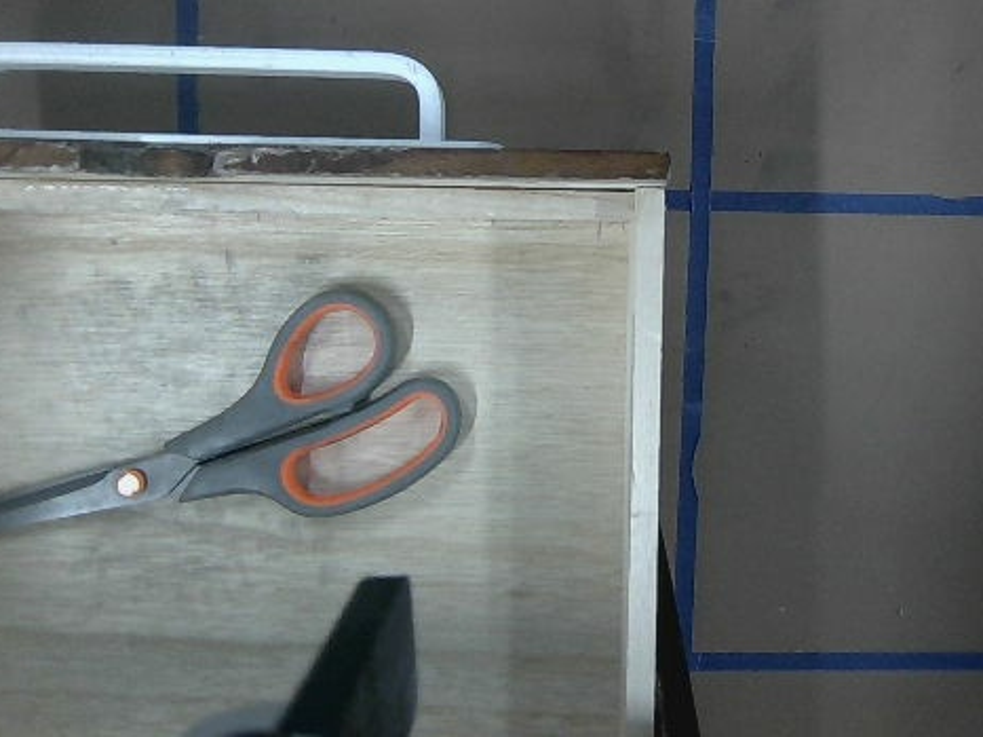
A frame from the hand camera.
- Compared with the jaws, is the scissors at pixel (254, 450) on the left or the right? Tell me briefly.
- Left.
- What forward advance puts the fingertips level with the scissors at pixel (254, 450)? Tell me briefly.
- Approximately 7.5 inches.
